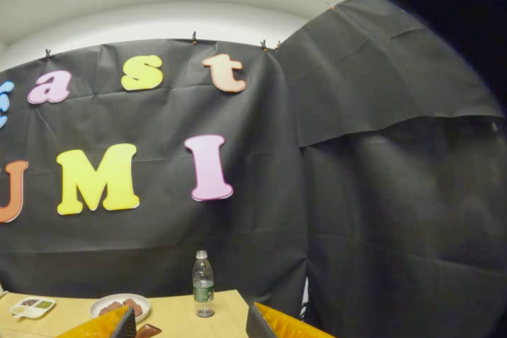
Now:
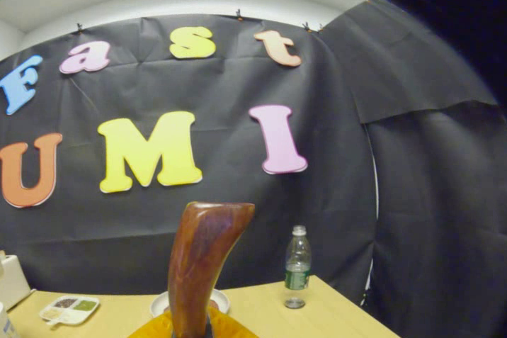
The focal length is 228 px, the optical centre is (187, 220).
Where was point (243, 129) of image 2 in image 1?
[178, 159]
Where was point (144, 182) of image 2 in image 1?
[92, 207]
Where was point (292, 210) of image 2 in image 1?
[222, 231]
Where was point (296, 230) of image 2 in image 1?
[199, 254]
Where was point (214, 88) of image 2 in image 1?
[156, 120]
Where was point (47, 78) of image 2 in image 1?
[17, 106]
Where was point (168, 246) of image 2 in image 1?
[110, 261]
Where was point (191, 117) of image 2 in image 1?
[133, 149]
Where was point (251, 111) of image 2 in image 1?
[186, 142]
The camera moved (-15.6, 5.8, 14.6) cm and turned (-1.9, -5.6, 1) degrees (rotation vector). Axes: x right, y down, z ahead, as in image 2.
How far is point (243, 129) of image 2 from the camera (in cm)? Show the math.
Same point in image 1: (178, 159)
Lens distortion: too large to triangulate
Depth by eye ~ 73.3 cm
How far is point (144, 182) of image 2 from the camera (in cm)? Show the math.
Same point in image 1: (92, 207)
Lens distortion: too large to triangulate
Depth by eye ~ 74.0 cm
